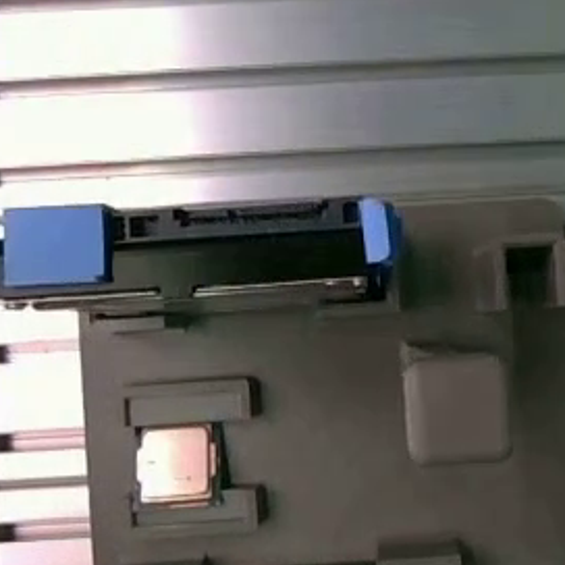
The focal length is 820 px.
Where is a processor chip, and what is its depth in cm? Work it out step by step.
Pixel: (177, 470)
Opposite edges: (136, 467), (216, 462)
Apparent size = sqrt((216 - 136)**2 + (467 - 462)**2) = 80 px
Real size ~ 3.5 cm
Distance from the camera = focal length * real size / apparent size = 820 * 3.5 / 80 = 35.9 cm
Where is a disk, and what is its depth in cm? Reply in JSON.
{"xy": [183, 248], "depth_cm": 21.7}
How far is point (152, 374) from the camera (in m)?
0.36
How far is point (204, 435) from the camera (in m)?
0.35
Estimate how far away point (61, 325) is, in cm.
36.8
